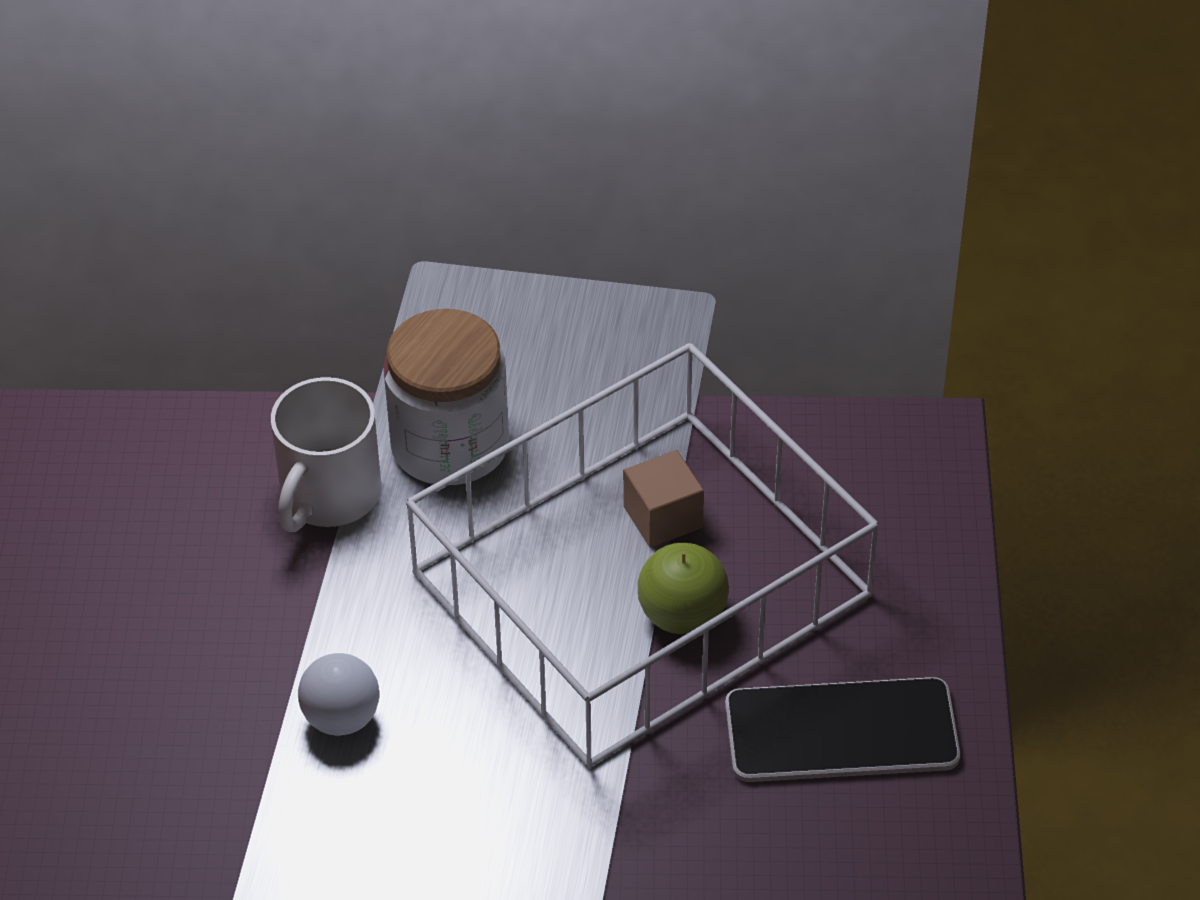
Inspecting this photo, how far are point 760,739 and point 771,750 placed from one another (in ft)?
0.039

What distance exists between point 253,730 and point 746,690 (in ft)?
1.131

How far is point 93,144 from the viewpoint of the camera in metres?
2.545

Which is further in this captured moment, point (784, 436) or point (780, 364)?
point (780, 364)

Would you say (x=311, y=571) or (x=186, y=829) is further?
(x=311, y=571)

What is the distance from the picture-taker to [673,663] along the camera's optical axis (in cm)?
215.3

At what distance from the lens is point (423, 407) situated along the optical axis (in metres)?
2.191

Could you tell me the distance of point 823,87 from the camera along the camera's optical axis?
8.137 ft

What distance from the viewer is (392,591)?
7.199 ft

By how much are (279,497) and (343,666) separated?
0.714ft

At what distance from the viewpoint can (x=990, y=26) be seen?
399.9 centimetres

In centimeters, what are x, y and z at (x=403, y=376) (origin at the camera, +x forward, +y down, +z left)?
(218.6, -5.3, 14.1)

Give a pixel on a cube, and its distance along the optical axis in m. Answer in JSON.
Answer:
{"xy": [663, 498], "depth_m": 2.192}

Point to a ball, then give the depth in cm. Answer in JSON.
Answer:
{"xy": [338, 693], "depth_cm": 207.2}

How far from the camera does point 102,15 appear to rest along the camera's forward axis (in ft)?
7.996

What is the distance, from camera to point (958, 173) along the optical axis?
2.550m

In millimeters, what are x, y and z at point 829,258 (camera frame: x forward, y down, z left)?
(2630, -165, -198)

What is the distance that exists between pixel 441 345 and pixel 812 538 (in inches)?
11.97

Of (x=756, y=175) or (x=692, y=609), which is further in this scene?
(x=756, y=175)
